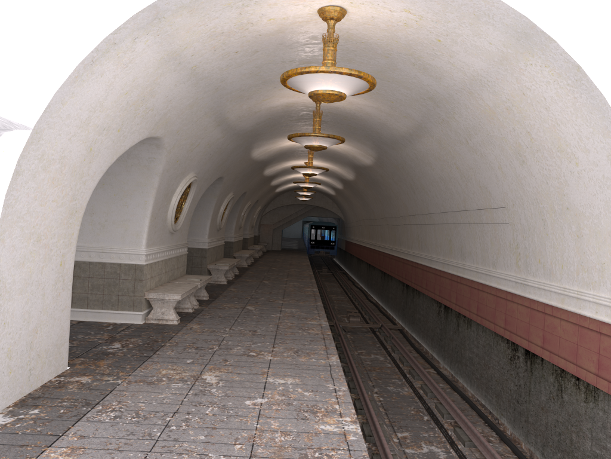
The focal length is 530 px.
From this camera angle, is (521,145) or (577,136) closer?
(577,136)

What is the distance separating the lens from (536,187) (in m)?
6.38

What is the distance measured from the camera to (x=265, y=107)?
944 centimetres

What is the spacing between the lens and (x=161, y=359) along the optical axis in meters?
6.57

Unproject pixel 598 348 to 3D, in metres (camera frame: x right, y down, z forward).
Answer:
(2.96, 1.20, 5.36)

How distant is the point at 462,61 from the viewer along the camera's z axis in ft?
19.0

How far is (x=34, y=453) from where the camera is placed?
3.83 meters

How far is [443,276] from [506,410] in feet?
12.2

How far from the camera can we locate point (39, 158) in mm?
4635

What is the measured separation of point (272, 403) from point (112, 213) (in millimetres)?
4862

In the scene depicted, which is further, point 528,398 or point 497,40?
point 528,398

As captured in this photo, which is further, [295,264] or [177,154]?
[295,264]

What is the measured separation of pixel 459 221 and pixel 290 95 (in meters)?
3.83

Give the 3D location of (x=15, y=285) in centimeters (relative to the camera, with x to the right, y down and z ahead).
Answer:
(-259, 50, 474)

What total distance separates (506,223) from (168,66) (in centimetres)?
497

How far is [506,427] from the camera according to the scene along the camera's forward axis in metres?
7.55

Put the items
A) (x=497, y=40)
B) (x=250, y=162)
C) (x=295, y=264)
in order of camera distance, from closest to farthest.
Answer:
(x=497, y=40) → (x=250, y=162) → (x=295, y=264)

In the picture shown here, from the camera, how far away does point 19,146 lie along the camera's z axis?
647 cm

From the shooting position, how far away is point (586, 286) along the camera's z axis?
5617 millimetres

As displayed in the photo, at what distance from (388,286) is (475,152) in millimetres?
11010

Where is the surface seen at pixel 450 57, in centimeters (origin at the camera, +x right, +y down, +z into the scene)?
(160, -190, 586)

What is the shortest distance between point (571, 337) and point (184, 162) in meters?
6.50

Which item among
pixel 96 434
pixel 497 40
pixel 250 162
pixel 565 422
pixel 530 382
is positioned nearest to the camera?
pixel 96 434
